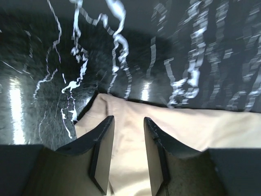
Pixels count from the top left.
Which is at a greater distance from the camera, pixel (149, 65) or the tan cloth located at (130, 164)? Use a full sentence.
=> When pixel (149, 65) and the tan cloth located at (130, 164) are compared by camera distance, the farther is the tan cloth located at (130, 164).
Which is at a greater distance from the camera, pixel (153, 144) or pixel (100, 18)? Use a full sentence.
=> When pixel (153, 144) and pixel (100, 18) are compared by camera distance, the farther is pixel (100, 18).
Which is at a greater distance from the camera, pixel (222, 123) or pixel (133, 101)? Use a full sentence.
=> When pixel (222, 123) and pixel (133, 101) are compared by camera distance, the farther is pixel (222, 123).
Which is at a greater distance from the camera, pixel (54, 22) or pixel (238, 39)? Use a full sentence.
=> When pixel (54, 22) and pixel (238, 39) are compared by camera distance, the farther is pixel (238, 39).
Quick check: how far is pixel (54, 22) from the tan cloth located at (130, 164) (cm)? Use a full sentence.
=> distance from pixel (54, 22) to the tan cloth located at (130, 164) is roughly 22.7 cm
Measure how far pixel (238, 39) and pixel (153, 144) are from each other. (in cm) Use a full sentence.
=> Pixel (238, 39) and pixel (153, 144) are 29.1 cm apart.
